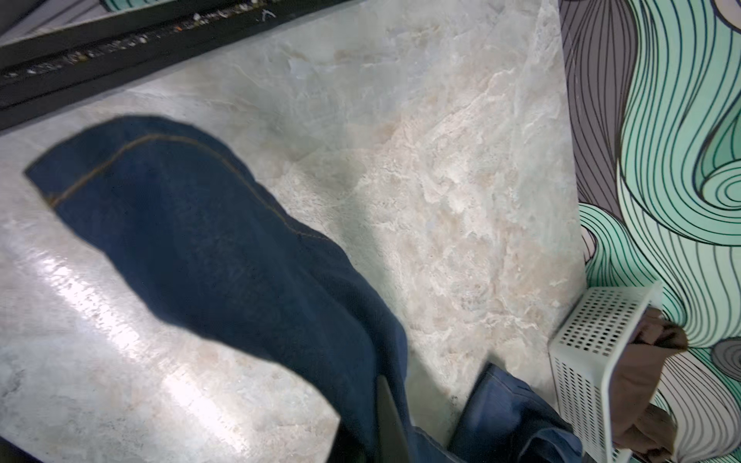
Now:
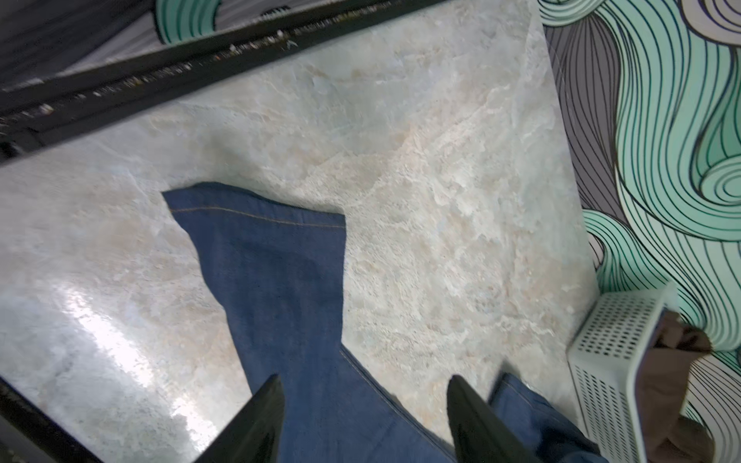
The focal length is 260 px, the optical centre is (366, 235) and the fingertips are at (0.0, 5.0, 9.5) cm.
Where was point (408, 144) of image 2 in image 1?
[398, 137]
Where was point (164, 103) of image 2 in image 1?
[109, 90]
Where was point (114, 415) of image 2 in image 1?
[73, 431]
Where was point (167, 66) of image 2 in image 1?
[117, 39]
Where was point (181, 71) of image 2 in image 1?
[134, 45]
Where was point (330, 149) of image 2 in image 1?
[309, 144]
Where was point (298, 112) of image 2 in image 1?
[271, 101]
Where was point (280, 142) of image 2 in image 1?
[250, 136]
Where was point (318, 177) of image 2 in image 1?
[295, 175]
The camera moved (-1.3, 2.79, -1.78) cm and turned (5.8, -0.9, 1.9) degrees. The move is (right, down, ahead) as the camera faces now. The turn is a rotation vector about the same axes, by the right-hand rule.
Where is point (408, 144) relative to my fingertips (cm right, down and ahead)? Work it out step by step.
In image 1: (398, 137)
Lens distortion: small
Corrected for the turn = (398, 137) rotated by (-5.8, 0.9, -1.9) degrees = (398, 165)
Parallax in y = 165 - 144 = 21 px
Pixels from centre = 165 - 235 = -70 px
Depth = (focal length * move down - pixels from centre * move ahead) / parallax = (260 * 2.79 - (-70) * (-1.78)) / 21 = (725.4 - 124.6) / 21 = 600.8 / 21 = 28.6 cm
Right of the camera: about 4.7 cm
Down from the camera: about -9.4 cm
From the fingertips = (right, down, depth) - fingertips = (4.7, -9.4, 28.6) - (0.0, 5.0, 9.5) = (4.7, -14.4, 19.1) cm
Between the fingers? no
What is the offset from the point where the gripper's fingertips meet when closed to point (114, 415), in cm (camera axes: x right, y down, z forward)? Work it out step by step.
In image 1: (73, 431)
Lens distortion: small
Corrected for the turn = (73, 431) rotated by (-5.8, 0.9, -1.9) degrees = (64, 482)
Parallax in y = 482 - 415 = 67 px
Pixels from centre = 482 - 235 = 247 px
Depth = (focal length * move down - pixels from centre * move ahead) / parallax = (260 * 2.79 - 247 * (-1.78)) / 67 = (725.4 - (-439.66)) / 67 = 1165.06 / 67 = 17.4 cm
Right of the camera: about -16.9 cm
Down from the camera: about 11.3 cm
From the fingertips = (right, down, depth) - fingertips = (-16.9, 11.3, 17.4) - (0.0, 5.0, 9.5) = (-16.9, 6.3, 7.9) cm
Between the fingers? no
